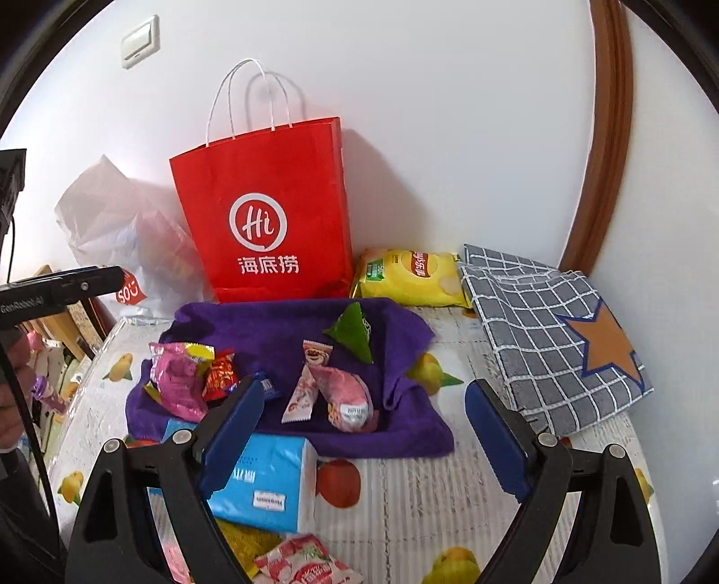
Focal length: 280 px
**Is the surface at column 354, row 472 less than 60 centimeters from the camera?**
yep

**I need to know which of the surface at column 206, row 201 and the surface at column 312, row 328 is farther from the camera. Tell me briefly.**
The surface at column 312, row 328 is the more distant one.

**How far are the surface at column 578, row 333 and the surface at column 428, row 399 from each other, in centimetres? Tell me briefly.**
Best guess: 27.2 centimeters.

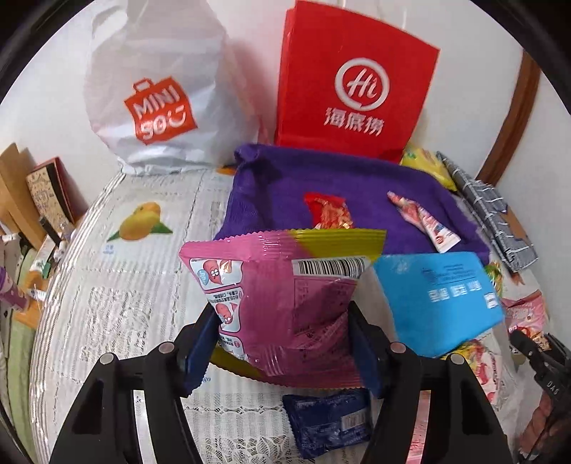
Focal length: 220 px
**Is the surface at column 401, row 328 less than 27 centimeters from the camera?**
yep

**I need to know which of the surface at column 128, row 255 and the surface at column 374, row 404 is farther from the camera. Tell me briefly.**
The surface at column 128, row 255 is the more distant one.

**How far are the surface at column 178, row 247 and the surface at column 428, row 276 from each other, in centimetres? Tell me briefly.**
Best guess: 22.6 centimeters.

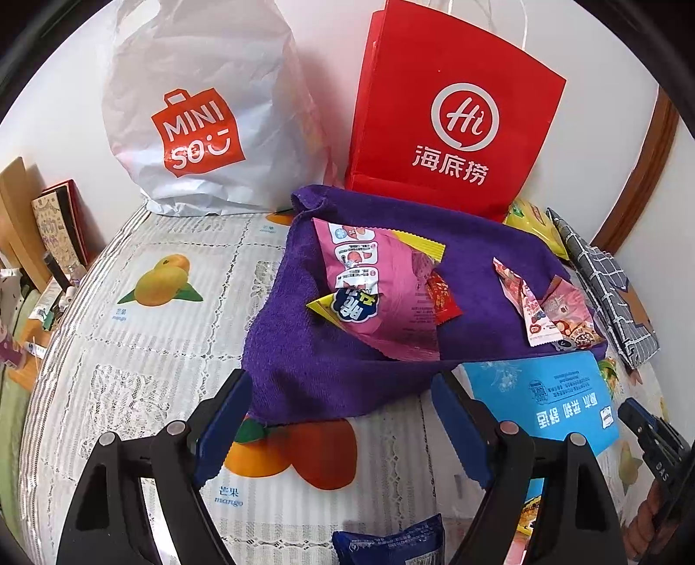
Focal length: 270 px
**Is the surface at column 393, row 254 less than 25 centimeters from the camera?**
yep

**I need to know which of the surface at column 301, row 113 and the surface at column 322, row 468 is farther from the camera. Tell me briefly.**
The surface at column 301, row 113 is the more distant one.

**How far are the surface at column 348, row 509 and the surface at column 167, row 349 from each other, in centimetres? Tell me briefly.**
Best guess: 16.3 centimeters.

